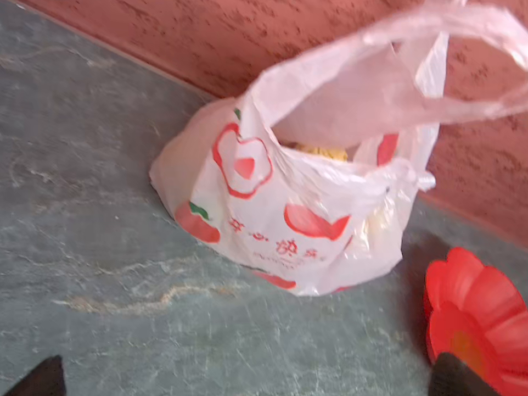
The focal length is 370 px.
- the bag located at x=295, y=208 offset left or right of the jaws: 3.6 centimeters to the right
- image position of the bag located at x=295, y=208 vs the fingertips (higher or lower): higher
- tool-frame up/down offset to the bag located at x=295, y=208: 6.7 centimeters down
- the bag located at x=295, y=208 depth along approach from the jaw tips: 17.4 centimeters
